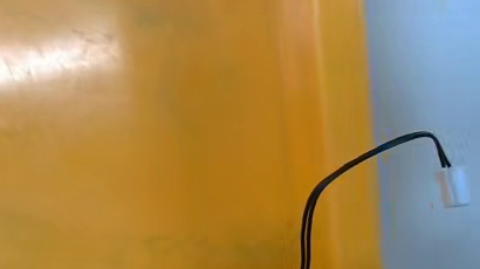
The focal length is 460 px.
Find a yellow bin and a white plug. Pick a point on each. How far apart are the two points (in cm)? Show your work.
Yellow bin: pixel (170, 39), depth ≈ 19.7 cm
White plug: pixel (454, 186), depth ≈ 22.0 cm
Difference across the image ≈ 14.7 cm
Depth difference = 22.0 - 19.7 = 2.3 cm
Straight-line distance = √(difference across the image² + depth difference²) = √(14.7² + 2.3²) = 14.9 cm
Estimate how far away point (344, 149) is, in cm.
14.4
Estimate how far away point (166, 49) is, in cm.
19.8
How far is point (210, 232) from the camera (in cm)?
21.3
